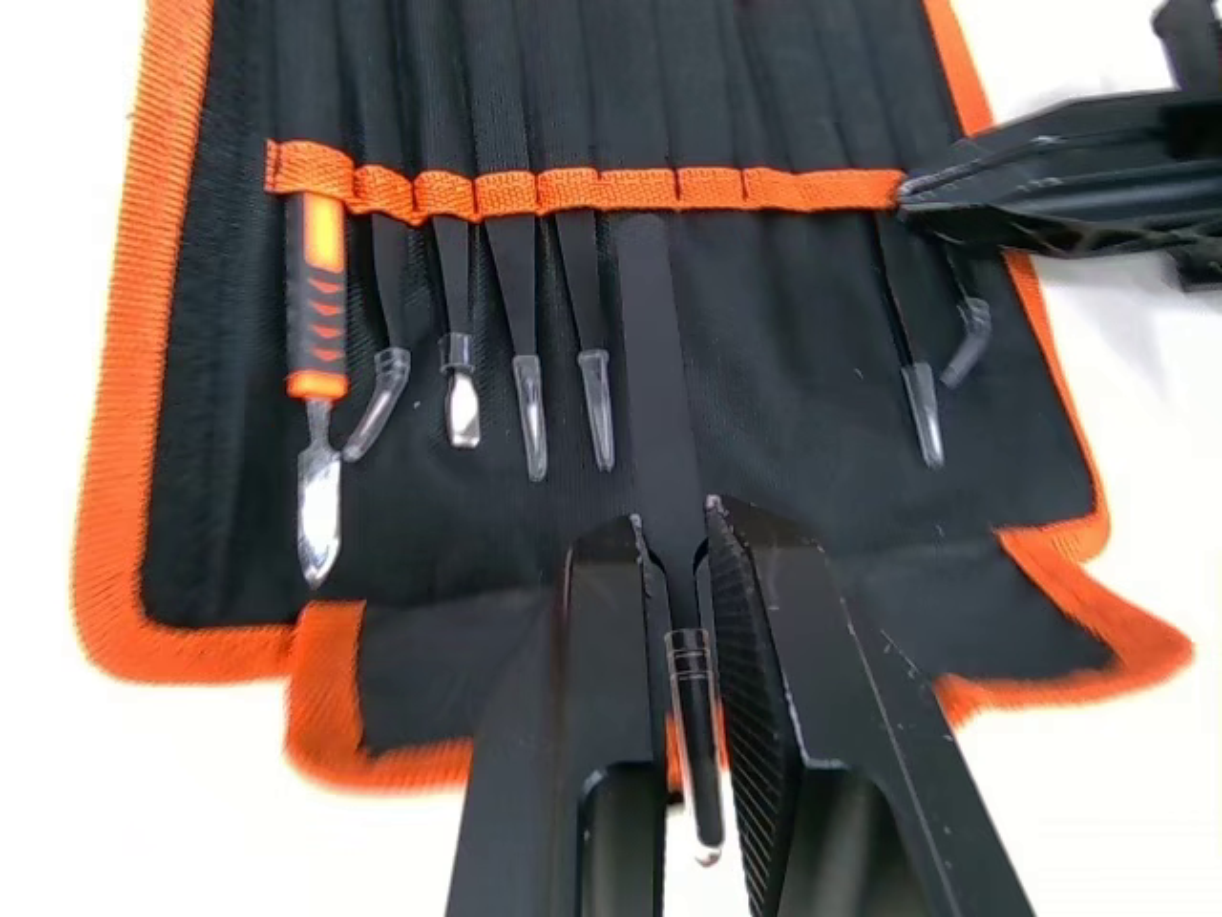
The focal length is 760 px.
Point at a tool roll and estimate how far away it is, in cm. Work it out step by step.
Location: (422, 172)
Edges: (100, 393), (1068, 393)
Apparent size = 1068 - 100 = 968 px
True size ~ 20.4 cm
Depth = focal length * true size / apparent size = 760 * 20.4 / 968 = 16.0 cm
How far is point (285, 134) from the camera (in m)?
0.147
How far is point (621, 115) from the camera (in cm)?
18.0
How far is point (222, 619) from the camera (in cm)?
13.1
